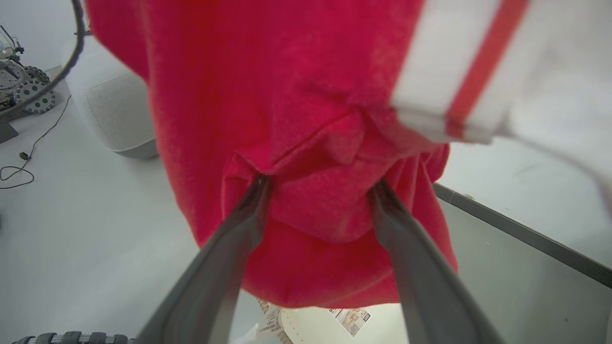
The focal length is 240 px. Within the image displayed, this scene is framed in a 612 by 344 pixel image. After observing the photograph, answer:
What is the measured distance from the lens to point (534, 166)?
41.7 centimetres

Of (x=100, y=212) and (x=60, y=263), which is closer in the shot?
(x=60, y=263)

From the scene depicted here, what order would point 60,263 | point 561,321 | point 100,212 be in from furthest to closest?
point 100,212
point 60,263
point 561,321

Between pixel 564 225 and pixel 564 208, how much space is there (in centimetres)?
4.0

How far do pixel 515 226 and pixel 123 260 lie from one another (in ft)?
2.82

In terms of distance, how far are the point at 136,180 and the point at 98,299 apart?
0.34 metres

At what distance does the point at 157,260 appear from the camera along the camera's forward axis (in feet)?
1.68

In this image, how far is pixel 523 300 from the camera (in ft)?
1.49

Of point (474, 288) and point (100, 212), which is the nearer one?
point (474, 288)

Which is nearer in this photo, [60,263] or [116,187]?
[60,263]

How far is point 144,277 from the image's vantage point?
0.49m

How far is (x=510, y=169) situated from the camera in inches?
17.83

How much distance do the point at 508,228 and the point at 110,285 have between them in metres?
0.86

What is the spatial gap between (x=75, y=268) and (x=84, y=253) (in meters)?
0.04

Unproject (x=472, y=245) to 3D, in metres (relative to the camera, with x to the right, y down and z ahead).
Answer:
(0.384, 0.168, 0.540)

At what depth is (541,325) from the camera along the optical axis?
16.41 inches

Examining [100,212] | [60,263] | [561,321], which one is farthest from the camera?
[100,212]

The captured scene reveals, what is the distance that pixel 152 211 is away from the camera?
1.991ft

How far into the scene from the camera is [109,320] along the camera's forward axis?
43.0 cm

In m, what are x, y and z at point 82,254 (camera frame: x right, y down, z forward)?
(-0.511, 0.189, 0.527)

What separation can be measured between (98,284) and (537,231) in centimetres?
91.0

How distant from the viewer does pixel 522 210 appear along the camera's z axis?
470mm

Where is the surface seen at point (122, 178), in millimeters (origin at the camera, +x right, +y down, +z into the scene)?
(-545, 19, 697)
